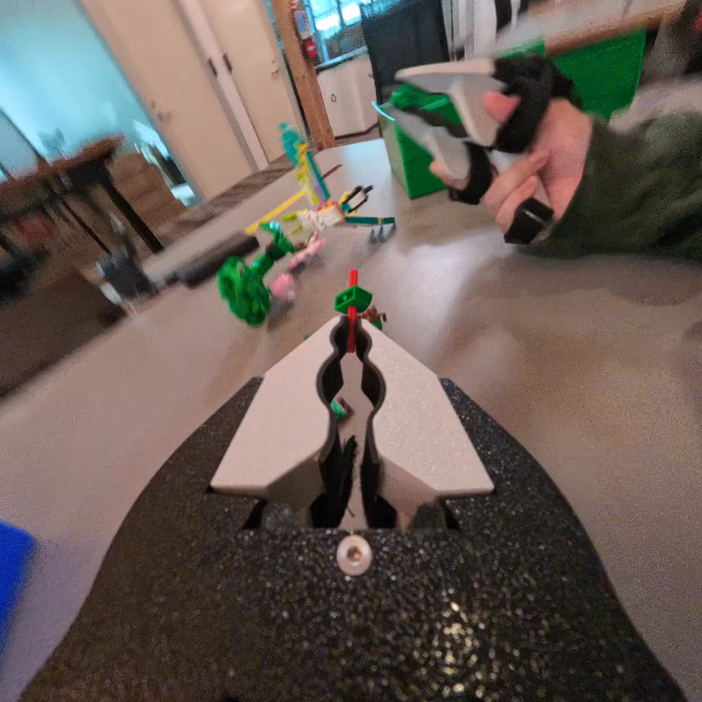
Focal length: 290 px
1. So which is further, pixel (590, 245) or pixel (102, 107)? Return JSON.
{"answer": "pixel (102, 107)"}
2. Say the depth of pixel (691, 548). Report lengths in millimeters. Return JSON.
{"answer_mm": 124}
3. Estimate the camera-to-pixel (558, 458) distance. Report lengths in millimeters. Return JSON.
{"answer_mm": 159}
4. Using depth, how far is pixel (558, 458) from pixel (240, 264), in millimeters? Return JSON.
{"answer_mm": 309}
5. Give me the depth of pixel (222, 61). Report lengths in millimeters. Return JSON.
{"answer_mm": 3518}
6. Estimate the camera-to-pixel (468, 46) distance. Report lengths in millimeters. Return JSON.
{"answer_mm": 4666}
